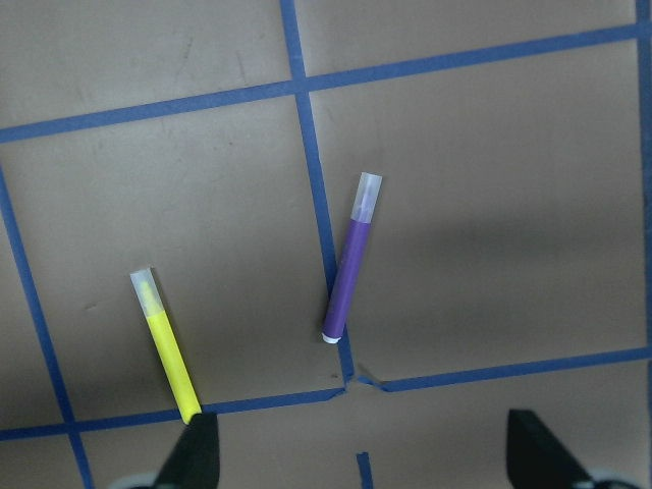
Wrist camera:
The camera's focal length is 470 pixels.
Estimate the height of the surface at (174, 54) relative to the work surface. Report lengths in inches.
0.0 inches
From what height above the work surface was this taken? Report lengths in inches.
13.9 inches
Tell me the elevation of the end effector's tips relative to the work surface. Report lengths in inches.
8.1 inches
